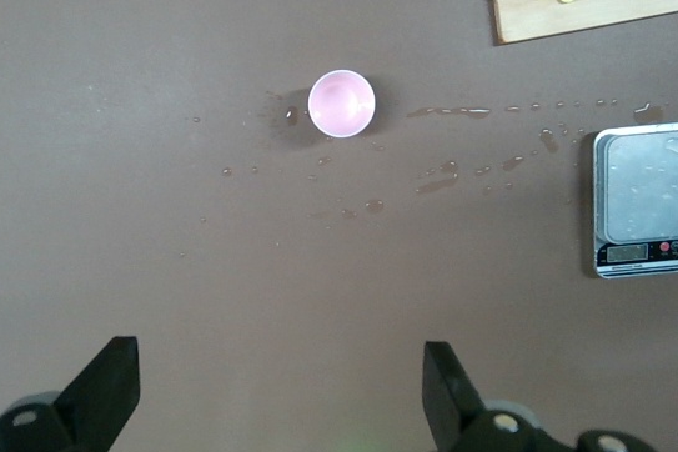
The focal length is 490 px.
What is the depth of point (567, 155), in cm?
65.0
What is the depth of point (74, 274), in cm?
67.6
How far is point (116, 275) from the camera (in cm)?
67.7
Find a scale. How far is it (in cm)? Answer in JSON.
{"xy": [651, 167], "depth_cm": 61.4}
